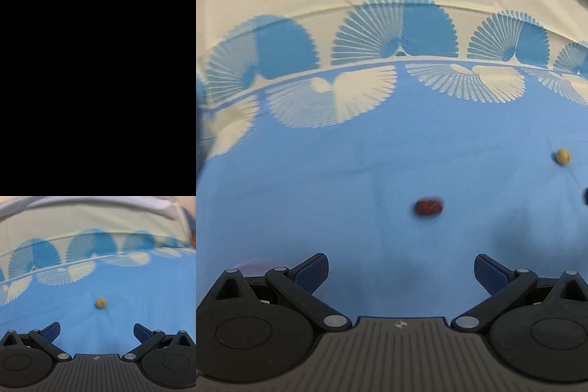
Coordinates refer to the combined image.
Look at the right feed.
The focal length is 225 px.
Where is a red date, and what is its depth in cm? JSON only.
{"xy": [429, 207], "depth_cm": 25.4}
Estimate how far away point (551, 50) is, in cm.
42.0
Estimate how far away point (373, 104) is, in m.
0.369
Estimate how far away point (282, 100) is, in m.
0.381
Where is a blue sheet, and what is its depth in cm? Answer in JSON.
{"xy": [349, 169], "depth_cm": 30.1}
